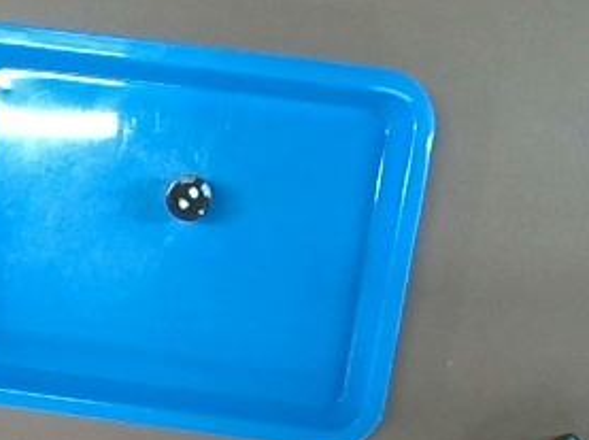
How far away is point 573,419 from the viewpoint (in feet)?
2.100

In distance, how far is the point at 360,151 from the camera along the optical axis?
611 millimetres

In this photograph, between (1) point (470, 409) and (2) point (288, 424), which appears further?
(1) point (470, 409)

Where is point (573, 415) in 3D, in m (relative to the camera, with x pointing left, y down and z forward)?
(-0.205, 0.147, 0.640)

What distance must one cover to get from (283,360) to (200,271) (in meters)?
0.091

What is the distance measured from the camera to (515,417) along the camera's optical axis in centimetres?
63.5

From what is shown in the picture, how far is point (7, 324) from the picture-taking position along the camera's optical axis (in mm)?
589

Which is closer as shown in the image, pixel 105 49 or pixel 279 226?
pixel 105 49

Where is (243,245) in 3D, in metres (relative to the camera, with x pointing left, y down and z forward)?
(0.038, 0.019, 0.605)

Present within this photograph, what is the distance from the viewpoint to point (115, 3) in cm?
58.9

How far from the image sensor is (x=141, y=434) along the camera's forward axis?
603 millimetres

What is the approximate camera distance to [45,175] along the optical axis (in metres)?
0.587

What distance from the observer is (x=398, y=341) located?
622 millimetres

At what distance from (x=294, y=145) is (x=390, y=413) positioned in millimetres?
211

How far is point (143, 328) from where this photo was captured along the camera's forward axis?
0.600 metres

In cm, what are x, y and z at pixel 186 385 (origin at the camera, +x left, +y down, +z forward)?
(8.1, 12.4, 60.5)

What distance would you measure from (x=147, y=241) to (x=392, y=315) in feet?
0.594

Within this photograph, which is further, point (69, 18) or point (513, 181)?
point (513, 181)

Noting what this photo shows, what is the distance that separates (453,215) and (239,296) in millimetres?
163

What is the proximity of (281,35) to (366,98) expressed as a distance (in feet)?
0.246

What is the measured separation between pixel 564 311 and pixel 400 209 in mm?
153
